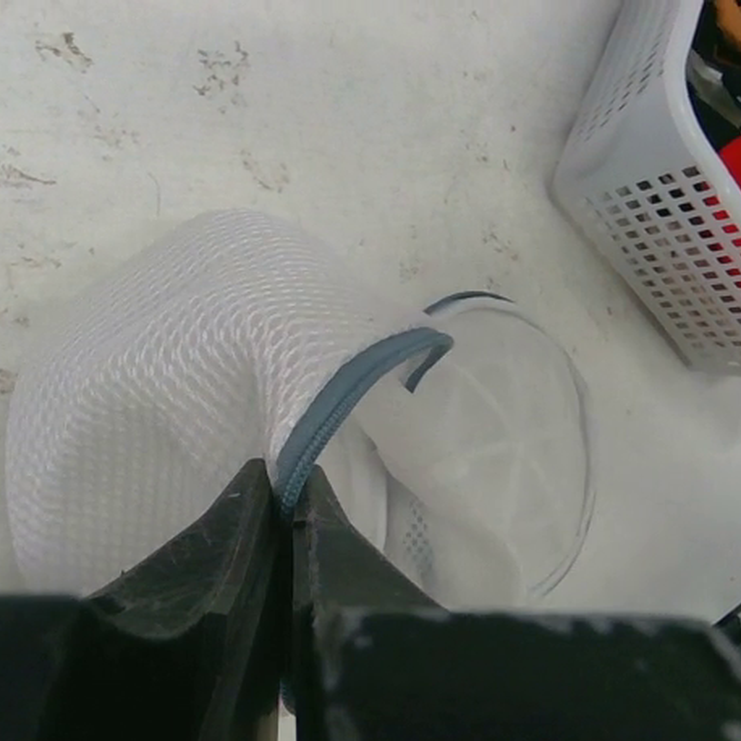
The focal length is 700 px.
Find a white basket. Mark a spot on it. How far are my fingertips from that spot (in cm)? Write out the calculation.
Where the fingertips would meet: at (287, 476), depth ≈ 14.9 cm
White basket: at (646, 190), depth ≈ 38.2 cm
Ahead = object depth - fingertip depth = 38.2 - 14.9 = 23.3 cm
Right of the fingertips ≈ 18.9 cm
Down from the fingertips ≈ -13.0 cm
Distance = sqrt(ahead^2 + right^2 + down^2) = sqrt(23.3^2 + 18.9^2 + (-13.0)^2) = 32.7 cm
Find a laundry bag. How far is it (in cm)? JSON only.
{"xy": [232, 356], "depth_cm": 15.0}
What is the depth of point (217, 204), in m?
0.294
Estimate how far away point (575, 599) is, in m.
0.381
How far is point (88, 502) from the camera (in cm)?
18.6
